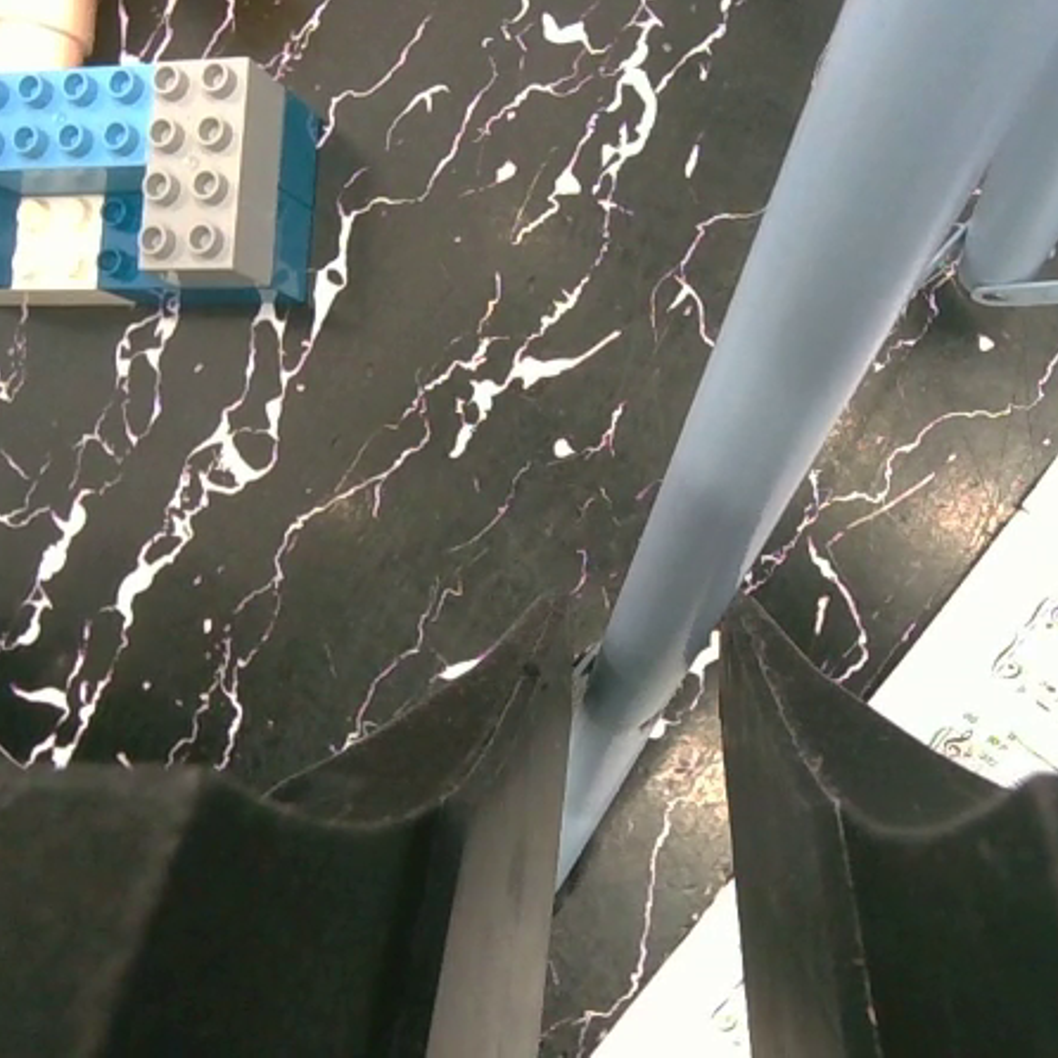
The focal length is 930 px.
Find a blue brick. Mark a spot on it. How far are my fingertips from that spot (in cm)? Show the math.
Where the fingertips would meet: pixel (649, 621), depth ≈ 14.9 cm
Blue brick: pixel (53, 131), depth ≈ 28.2 cm
Forward = object depth - fingertip depth = 28.2 - 14.9 = 13.3 cm
Right of the fingertips ≈ -18.4 cm
Down from the fingertips ≈ -13.2 cm
Distance = √(forward² + right² + down²) = √(13.3² + (-18.4)² + (-13.2)²) = 26.3 cm
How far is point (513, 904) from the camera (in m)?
0.085
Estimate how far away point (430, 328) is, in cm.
29.5
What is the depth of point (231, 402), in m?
0.308
